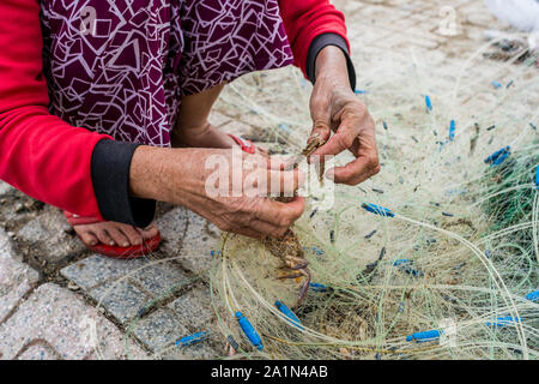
How far away from the viewer does the paving stone at x=100, y=270 sit?
=> 0.852 m
Give me the range from the camera to the red sandal at x=115, y=249.
=> 0.866 m
Tell me the distance between the camera and the point at x=55, y=49.
=> 0.721 m
checking depth order, the point at x=486, y=202 or the point at x=62, y=21 nearer the camera?
=> The point at x=62, y=21
Quick one: depth of the point at x=471, y=299?
=> 0.799 m
